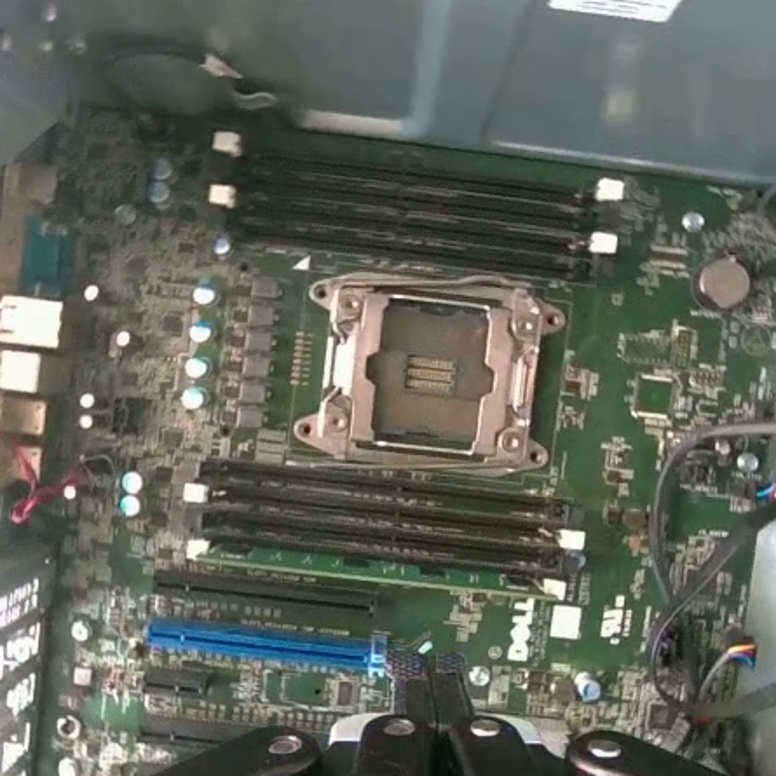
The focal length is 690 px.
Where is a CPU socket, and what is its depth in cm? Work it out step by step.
Location: (431, 368)
Edge pixels: (326, 359), (534, 381)
Span in pixels = sqrt((534 - 326)^2 + (381 - 359)^2) = 209 px
True span: about 8.5 cm
Depth = focal length * true span / span in pixels = 690 * 8.5 / 209 = 28.1 cm
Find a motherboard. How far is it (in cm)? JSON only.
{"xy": [388, 379], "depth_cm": 28.0}
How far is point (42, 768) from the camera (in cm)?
28.8
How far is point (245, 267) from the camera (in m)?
0.28
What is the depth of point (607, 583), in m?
0.29
